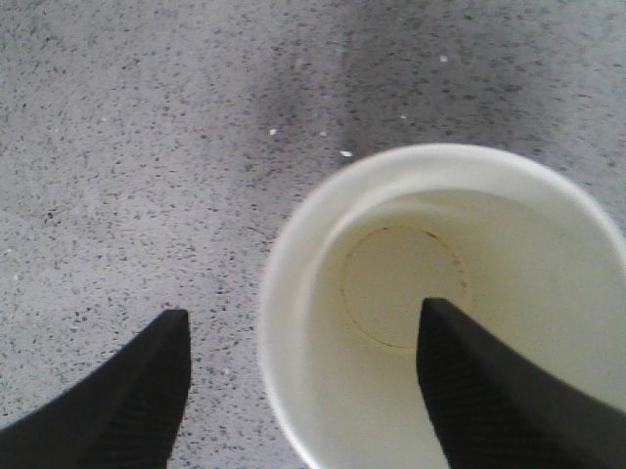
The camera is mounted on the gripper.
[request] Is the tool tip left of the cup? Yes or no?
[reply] Yes
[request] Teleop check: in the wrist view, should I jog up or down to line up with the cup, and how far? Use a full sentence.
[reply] Seen from the wrist camera, the cup sits off the gripper axis vertically, at 4 millimetres up.
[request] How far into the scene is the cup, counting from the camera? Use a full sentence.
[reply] From the look of it, the cup is 173 millimetres from the camera.
